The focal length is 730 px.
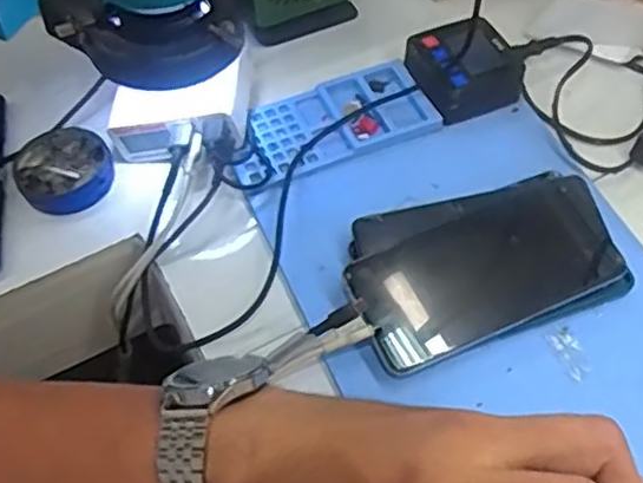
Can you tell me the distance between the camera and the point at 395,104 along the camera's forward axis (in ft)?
1.725

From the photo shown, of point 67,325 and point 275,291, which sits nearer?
point 275,291

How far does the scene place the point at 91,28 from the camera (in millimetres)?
428

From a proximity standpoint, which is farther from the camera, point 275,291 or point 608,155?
point 608,155

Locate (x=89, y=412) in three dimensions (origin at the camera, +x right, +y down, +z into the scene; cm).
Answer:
(-9.8, 7.2, 31.6)

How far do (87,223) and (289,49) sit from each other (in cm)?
21.8

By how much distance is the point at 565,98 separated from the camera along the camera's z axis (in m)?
0.524

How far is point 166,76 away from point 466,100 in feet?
0.704

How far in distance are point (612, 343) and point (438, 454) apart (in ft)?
0.727

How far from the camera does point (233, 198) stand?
1.652 ft

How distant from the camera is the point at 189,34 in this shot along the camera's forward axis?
0.426m

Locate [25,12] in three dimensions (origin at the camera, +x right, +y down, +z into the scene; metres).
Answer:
(-0.190, -0.147, 0.475)

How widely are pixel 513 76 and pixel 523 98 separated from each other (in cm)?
1.8

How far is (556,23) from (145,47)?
12.72 inches

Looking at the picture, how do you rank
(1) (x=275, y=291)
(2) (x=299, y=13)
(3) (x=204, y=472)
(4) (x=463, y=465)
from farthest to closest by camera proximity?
(2) (x=299, y=13)
(1) (x=275, y=291)
(3) (x=204, y=472)
(4) (x=463, y=465)

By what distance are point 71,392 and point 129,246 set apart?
0.549ft

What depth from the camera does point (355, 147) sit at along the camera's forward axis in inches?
20.09

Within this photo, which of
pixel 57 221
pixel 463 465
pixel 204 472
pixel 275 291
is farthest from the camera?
pixel 57 221

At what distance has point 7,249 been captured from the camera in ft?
1.581

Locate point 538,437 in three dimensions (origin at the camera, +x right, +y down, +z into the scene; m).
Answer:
(0.077, 0.070, 0.259)

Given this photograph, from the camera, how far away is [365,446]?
27.3 centimetres

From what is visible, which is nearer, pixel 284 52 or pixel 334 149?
pixel 334 149

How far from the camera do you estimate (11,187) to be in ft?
1.682
